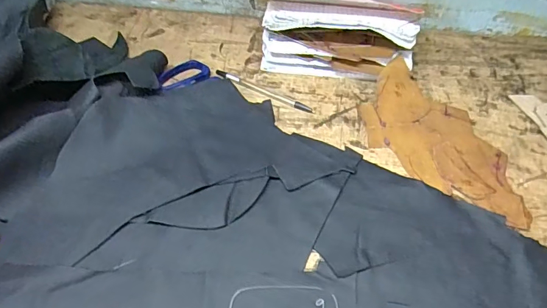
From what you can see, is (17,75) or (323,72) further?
(323,72)

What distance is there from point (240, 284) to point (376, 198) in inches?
6.26

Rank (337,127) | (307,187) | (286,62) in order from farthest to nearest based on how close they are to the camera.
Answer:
(286,62) → (337,127) → (307,187)

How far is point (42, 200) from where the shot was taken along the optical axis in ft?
1.32

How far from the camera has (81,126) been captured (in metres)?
0.44

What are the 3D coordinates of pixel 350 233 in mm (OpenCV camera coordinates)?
(73, 76, 400)

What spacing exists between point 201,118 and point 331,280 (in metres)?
0.23

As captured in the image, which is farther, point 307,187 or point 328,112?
point 328,112

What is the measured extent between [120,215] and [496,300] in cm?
34.6

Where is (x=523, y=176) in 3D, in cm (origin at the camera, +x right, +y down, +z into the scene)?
(27.2, 2.4, 44.9)

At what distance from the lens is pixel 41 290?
0.36m

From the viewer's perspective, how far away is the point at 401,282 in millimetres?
369

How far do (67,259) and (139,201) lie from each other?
0.251 ft

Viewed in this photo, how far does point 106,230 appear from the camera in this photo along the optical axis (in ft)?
1.30

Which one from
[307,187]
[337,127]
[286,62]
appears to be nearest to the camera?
[307,187]

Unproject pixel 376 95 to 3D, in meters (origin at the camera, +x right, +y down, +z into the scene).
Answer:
(0.128, -0.073, 0.523)

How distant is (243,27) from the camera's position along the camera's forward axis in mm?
621

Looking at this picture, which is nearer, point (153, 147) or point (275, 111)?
point (153, 147)

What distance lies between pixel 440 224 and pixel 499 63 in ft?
0.98

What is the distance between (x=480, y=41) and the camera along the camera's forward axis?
608 mm

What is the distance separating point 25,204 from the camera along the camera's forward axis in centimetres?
40.3

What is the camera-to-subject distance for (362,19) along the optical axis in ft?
1.67

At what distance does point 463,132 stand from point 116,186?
0.38 meters
